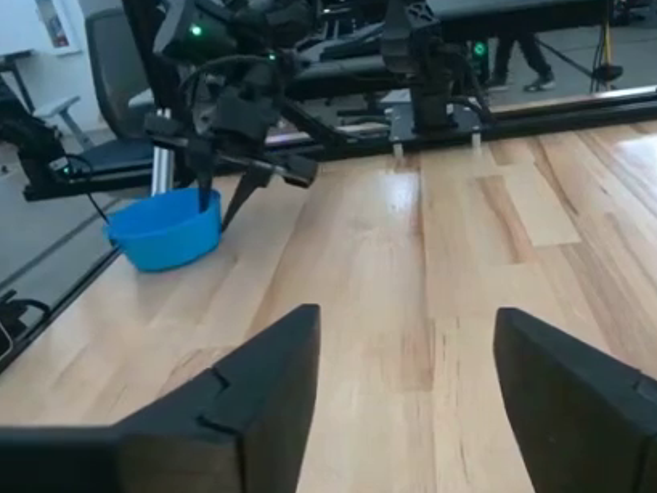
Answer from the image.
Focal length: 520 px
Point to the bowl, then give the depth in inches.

(172, 232), 20in

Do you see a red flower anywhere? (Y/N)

N

